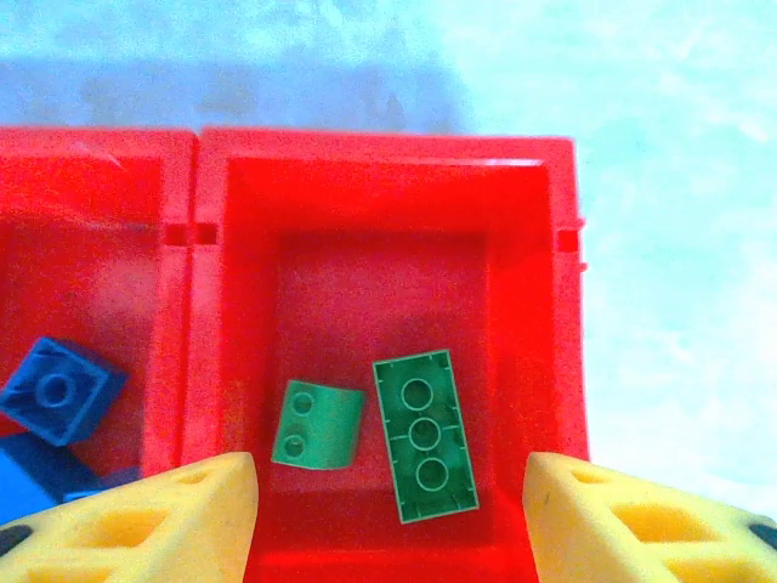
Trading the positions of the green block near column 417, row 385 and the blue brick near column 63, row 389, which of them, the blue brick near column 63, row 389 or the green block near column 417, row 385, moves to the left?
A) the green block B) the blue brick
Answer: A)
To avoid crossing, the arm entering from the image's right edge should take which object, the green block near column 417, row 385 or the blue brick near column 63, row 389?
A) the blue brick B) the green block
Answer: B)
